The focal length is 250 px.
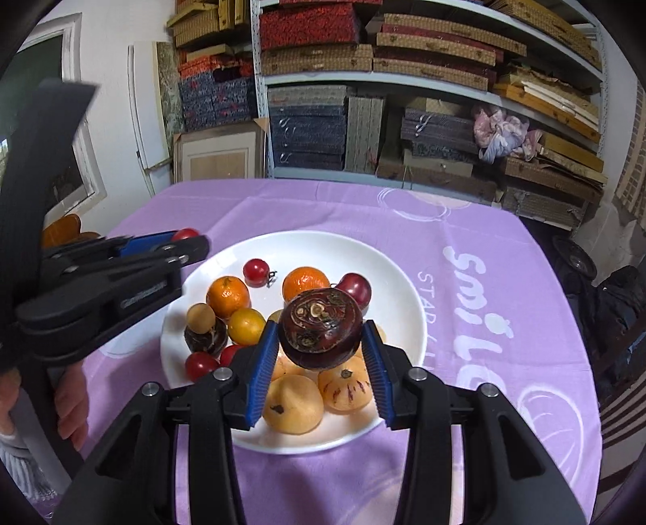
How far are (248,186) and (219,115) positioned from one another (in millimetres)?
1013

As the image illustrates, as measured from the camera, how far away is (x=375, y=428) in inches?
6.62

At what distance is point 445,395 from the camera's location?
62 millimetres

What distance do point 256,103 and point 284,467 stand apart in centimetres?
141.1

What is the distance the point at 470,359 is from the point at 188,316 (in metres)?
0.276

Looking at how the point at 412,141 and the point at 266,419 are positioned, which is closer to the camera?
the point at 266,419

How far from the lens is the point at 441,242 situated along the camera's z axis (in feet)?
1.163

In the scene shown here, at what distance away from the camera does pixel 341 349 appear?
10.4 cm

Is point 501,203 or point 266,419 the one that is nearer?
point 266,419

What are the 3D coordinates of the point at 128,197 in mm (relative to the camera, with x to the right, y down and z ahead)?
(-1073, -386, 1053)

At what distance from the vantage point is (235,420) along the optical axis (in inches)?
2.39

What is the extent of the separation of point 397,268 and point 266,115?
1.187 meters

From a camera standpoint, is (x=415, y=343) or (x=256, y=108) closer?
(x=415, y=343)

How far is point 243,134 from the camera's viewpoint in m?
1.088

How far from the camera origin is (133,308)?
0.236ft

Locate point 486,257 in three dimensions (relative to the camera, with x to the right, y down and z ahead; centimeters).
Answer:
(26.4, -1.4, 32.7)

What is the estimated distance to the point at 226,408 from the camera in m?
0.062
